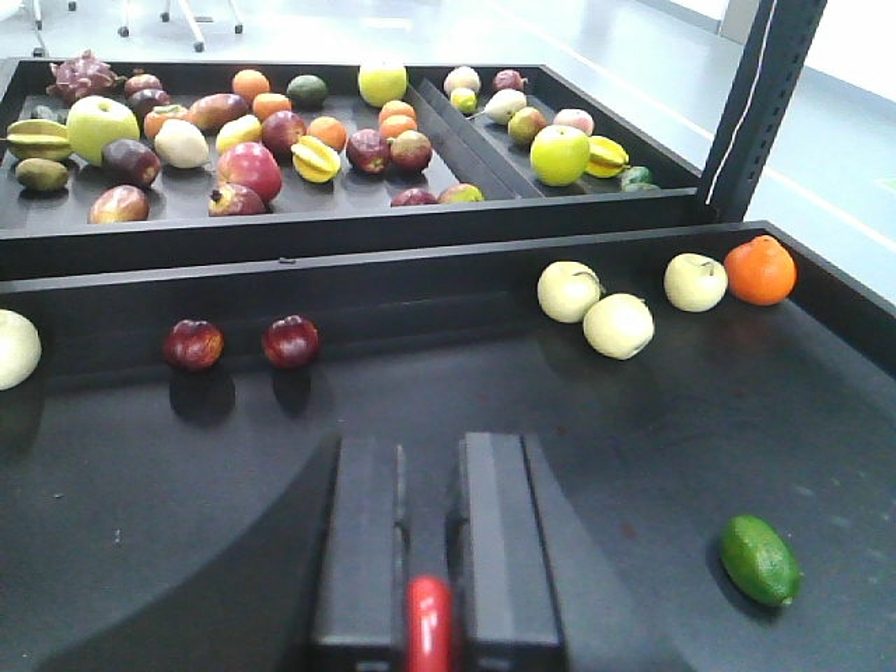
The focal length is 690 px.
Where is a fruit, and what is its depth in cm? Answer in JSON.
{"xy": [760, 266], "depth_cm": 96.4}
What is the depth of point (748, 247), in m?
0.988
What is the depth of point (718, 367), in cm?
87.4
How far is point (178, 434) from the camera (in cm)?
69.5
